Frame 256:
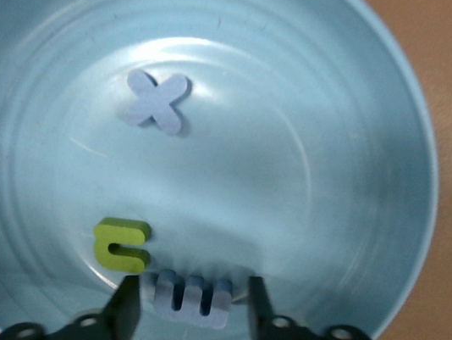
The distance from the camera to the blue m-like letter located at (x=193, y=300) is 15.4 cm.
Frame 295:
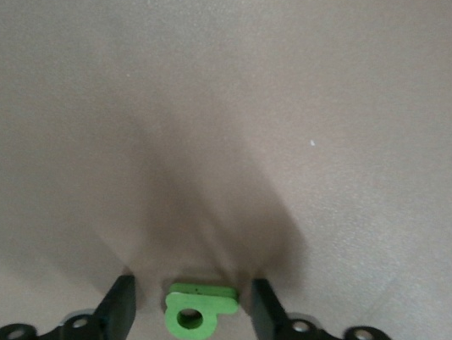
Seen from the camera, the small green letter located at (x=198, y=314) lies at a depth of 15.1 cm.
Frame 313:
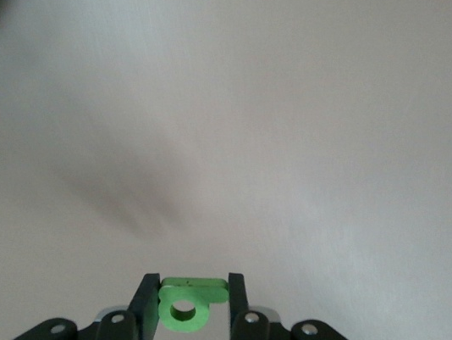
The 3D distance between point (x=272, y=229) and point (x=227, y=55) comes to 12.4 cm.
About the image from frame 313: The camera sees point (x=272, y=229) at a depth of 23.6 cm.
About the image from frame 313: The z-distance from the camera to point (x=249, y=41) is 22.0 cm.
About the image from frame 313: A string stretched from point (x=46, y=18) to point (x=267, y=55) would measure 14.3 cm.
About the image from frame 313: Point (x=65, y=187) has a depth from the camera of 21.7 cm.
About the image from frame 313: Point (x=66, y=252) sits 22.2 cm from the camera.
